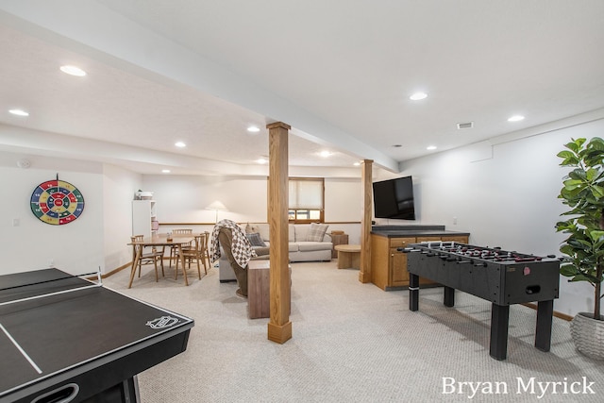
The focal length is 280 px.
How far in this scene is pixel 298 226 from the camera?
23.7ft

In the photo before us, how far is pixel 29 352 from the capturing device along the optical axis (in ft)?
3.57

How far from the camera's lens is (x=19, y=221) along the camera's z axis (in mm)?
4258

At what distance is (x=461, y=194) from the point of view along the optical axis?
468 cm

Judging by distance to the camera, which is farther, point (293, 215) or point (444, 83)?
point (293, 215)

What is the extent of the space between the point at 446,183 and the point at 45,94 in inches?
220

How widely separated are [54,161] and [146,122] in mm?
2439

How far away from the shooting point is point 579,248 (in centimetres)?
261

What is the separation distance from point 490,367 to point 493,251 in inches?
51.2

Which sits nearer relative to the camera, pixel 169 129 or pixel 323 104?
pixel 323 104

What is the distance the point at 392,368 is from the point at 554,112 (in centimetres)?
322

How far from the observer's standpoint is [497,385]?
2094 mm

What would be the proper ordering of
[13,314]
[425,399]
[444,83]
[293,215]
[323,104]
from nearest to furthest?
[13,314]
[425,399]
[444,83]
[323,104]
[293,215]

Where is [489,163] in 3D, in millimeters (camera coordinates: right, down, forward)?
(2833, -571, 4191)

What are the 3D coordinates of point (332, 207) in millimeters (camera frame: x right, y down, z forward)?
(857, 158, 7742)

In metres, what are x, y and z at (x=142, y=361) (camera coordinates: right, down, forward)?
(-0.68, 0.69, 1.18)

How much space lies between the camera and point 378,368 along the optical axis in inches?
90.6

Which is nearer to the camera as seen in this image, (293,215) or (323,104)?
(323,104)

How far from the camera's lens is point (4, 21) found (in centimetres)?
122

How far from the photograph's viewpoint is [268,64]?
2.10m

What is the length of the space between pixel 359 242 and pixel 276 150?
5.61m

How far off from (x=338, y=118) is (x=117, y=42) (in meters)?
2.36

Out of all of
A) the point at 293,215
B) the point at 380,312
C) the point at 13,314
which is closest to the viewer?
the point at 13,314
